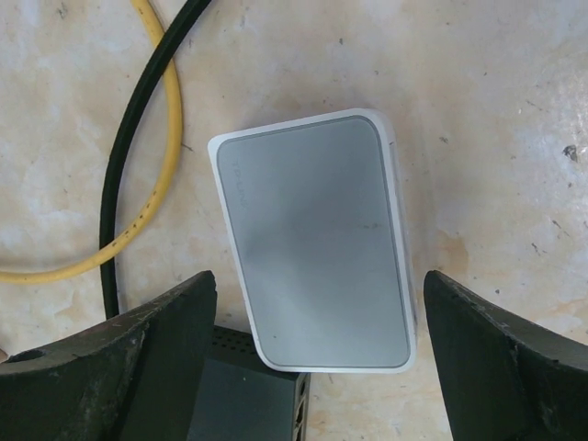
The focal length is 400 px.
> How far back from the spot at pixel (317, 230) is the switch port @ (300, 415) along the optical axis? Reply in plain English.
Approximately 0.046 m.
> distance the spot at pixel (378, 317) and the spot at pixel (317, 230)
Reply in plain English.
Straight line: 0.040 m.
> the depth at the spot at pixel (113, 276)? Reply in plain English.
Looks like 0.216 m.
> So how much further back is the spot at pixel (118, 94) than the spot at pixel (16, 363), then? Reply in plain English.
Roughly 0.121 m farther from the camera.
